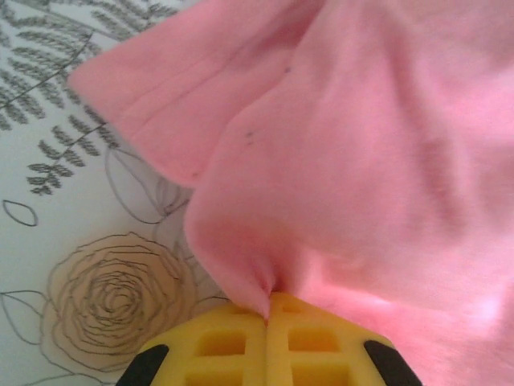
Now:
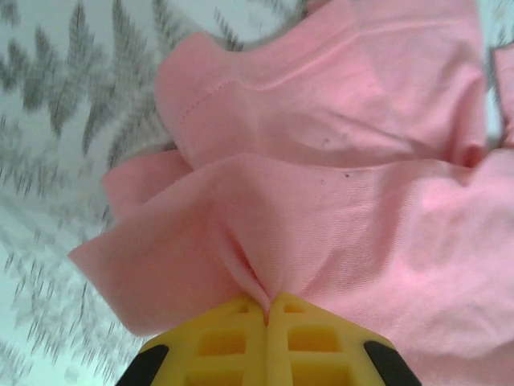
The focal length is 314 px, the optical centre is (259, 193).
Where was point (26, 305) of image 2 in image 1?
out of view
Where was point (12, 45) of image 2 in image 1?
out of view
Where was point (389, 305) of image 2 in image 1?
hidden
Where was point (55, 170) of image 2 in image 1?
out of view
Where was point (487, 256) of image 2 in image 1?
out of view
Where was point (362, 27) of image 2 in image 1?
out of view
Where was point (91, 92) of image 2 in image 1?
out of view
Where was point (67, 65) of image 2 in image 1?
out of view
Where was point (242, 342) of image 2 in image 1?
on the gripper
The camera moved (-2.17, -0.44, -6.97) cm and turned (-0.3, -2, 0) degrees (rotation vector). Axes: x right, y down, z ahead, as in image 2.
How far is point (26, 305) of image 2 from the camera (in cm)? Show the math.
Match in image 1: out of view, so can't triangulate
Depth by eye ≈ 13.0 cm
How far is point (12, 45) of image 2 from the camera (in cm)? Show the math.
Match in image 1: out of view, so can't triangulate
Depth by eye ≈ 13.2 cm
